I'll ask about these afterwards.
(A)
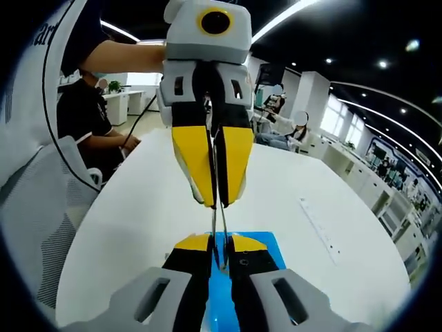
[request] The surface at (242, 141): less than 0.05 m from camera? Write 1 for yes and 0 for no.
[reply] 0
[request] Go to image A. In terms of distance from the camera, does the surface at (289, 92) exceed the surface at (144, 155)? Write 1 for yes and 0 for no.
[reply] 1
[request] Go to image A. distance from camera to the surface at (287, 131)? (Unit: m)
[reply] It's 2.146 m away.
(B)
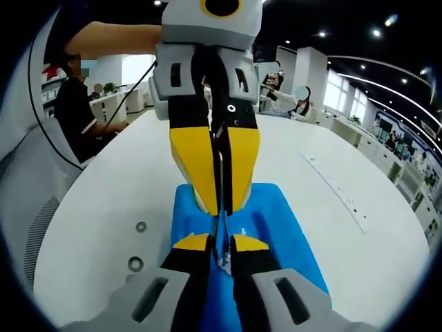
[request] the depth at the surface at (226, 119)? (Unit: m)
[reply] Approximately 0.081 m.
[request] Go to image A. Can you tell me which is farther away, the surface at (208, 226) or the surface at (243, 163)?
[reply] The surface at (208, 226).
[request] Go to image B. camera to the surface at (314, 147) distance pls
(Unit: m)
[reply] The depth is 0.450 m.
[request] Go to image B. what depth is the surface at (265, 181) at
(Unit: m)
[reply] Close to 0.264 m.
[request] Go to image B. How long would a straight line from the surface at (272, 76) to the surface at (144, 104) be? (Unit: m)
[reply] Around 3.714 m, point to point.
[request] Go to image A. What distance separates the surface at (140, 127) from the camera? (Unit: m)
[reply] 2.683 m from the camera.
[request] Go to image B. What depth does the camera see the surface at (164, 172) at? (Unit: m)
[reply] That's 0.254 m.
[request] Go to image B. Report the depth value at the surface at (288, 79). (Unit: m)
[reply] The surface at (288, 79) sits about 3.664 m away.
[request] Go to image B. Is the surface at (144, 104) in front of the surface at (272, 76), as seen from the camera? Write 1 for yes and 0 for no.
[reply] 0
